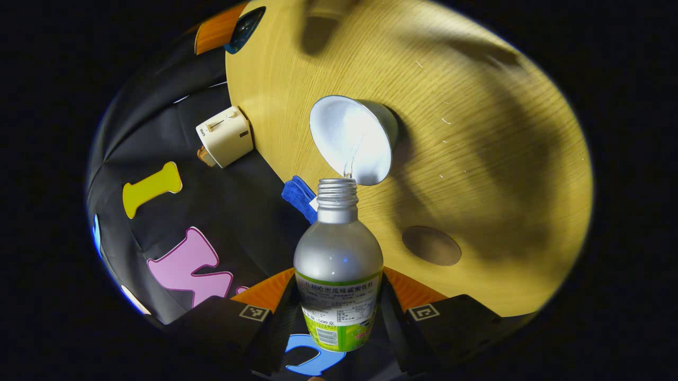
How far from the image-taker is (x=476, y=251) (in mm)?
140

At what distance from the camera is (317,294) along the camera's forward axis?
0.283 feet

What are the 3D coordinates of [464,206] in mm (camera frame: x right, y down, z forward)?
(111, 13, 126)

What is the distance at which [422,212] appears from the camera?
175 millimetres

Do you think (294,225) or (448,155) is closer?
(448,155)

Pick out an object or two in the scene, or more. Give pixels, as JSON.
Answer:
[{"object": "water bottle", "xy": [338, 264]}, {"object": "teacup", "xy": [352, 138]}]

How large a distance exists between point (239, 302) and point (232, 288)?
412mm

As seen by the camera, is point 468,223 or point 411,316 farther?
point 468,223

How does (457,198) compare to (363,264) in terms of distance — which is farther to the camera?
(457,198)

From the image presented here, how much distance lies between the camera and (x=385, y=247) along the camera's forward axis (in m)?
0.316

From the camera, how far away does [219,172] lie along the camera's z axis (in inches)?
17.61

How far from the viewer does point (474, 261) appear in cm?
15.0

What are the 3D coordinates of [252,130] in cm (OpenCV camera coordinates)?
(-27.1, -21.7, 43.4)

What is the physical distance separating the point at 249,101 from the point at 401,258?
524 mm

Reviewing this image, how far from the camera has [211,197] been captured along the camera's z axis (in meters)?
0.403

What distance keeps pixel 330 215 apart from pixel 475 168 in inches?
4.42

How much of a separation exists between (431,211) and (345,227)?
113 mm

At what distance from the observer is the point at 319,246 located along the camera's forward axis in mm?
94
